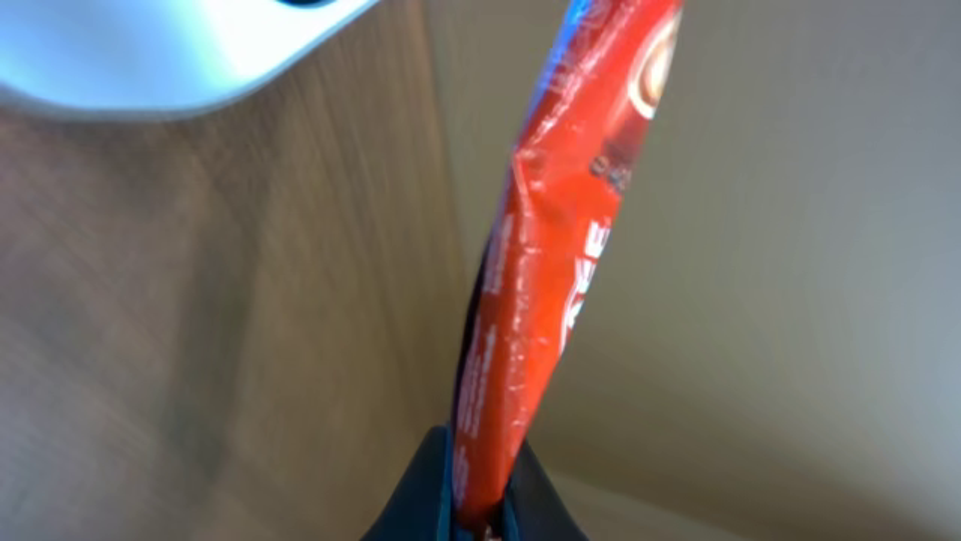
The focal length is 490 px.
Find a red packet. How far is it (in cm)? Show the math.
Pixel: (605, 75)
Edge pixels: (492, 233), (593, 271)
Apparent span = √((593 - 492)² + (271 - 233)²) = 108 px
Physical span ≈ 1.6 cm
Distance from the camera = focal length · physical span / apparent span = 490 · 1.6 / 108 = 7.3 cm
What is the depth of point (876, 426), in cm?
37.5
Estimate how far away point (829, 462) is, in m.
0.426
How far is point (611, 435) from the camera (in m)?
0.521
